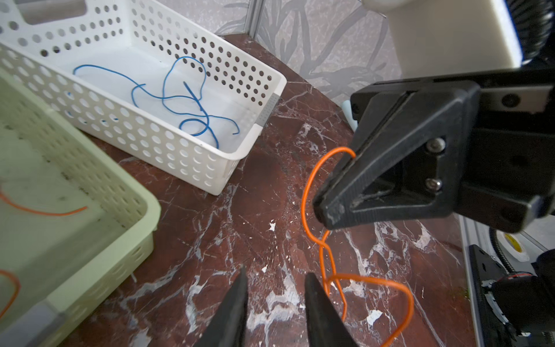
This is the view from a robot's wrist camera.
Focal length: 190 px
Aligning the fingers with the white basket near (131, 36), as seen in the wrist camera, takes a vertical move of 134 millimetres up.
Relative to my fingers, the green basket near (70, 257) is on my left.
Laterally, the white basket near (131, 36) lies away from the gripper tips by 246 millimetres to the left.
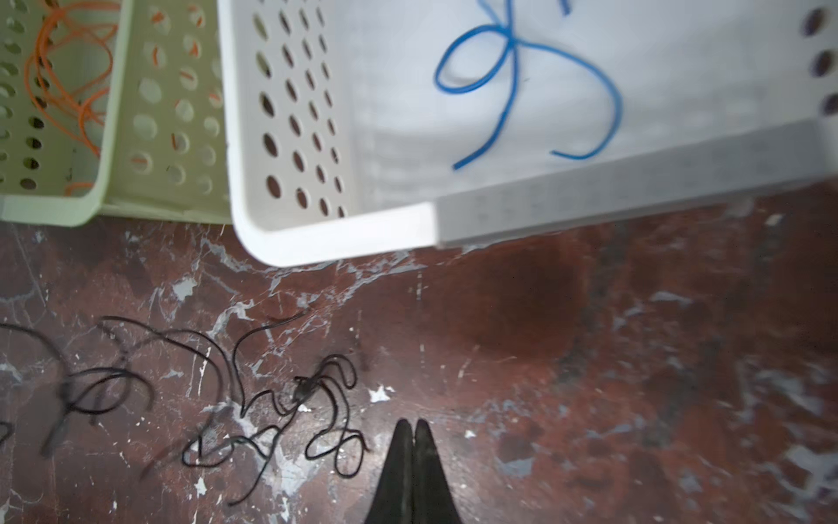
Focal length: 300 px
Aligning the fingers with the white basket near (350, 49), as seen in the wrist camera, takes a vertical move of 115 millimetres up.
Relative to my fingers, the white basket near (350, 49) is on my left.
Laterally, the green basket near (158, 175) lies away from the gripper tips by 112 millimetres to the left.
